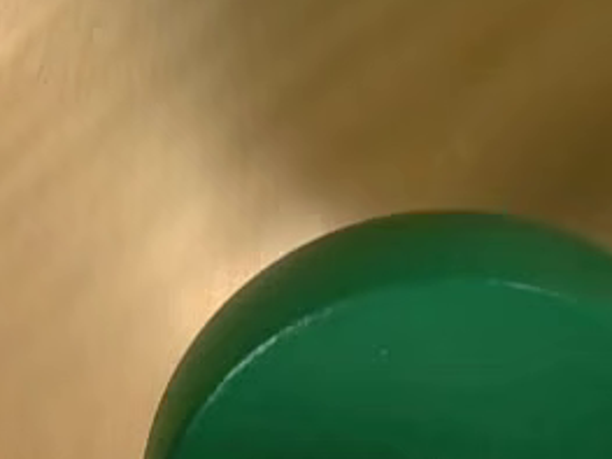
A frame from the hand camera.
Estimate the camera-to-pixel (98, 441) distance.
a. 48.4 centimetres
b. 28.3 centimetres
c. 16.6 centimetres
c. 16.6 centimetres
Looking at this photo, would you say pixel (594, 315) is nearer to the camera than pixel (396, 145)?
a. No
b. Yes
b. Yes
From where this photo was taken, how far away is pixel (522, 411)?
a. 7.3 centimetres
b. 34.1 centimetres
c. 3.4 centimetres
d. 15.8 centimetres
a. 7.3 centimetres
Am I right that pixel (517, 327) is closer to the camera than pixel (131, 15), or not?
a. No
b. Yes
b. Yes
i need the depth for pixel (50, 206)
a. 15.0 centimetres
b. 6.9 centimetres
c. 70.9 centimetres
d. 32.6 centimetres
a. 15.0 centimetres
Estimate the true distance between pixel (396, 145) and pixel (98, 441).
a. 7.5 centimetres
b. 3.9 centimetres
a. 7.5 centimetres
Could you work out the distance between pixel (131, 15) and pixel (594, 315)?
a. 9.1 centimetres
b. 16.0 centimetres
a. 9.1 centimetres
